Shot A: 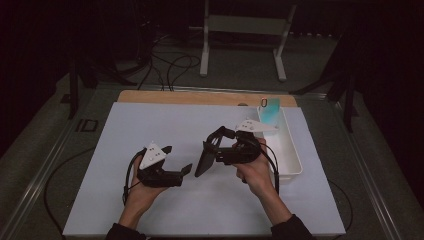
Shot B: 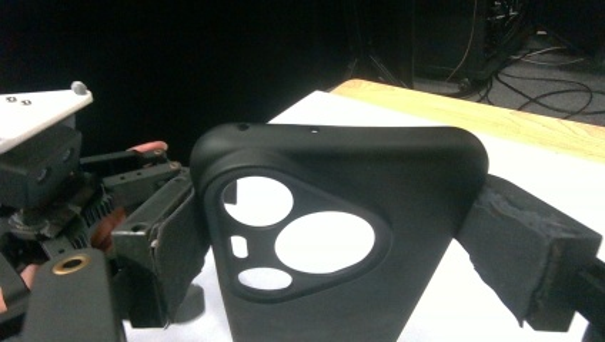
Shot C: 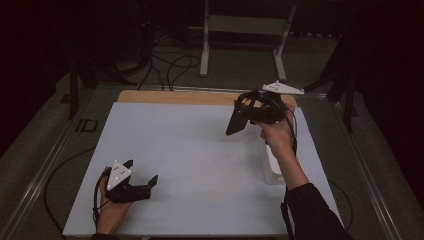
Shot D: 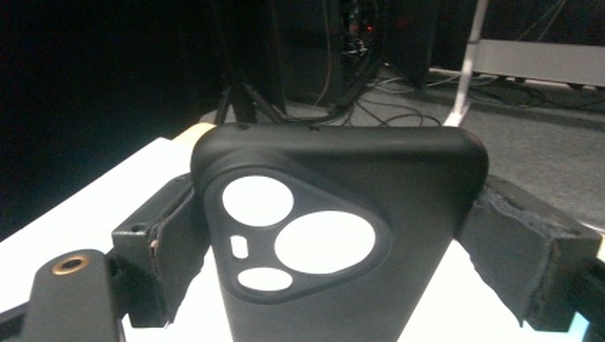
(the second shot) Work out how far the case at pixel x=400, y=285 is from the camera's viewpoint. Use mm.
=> around 98 mm
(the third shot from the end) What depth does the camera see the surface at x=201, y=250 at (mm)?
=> around 88 mm
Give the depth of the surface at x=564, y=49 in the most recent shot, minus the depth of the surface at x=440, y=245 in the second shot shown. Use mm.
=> 1121 mm
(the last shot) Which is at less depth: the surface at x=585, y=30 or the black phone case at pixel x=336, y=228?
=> the black phone case at pixel x=336, y=228
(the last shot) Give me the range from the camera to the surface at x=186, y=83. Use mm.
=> around 1394 mm
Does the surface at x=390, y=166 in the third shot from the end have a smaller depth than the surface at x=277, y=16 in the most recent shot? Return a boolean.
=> true
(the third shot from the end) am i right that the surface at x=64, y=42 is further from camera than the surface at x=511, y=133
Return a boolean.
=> true
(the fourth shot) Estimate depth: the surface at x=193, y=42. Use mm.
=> around 1363 mm
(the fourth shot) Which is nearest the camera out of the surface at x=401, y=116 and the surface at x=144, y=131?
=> the surface at x=144, y=131
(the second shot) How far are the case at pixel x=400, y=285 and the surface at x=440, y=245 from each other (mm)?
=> around 19 mm
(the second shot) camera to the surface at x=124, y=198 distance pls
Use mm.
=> around 197 mm
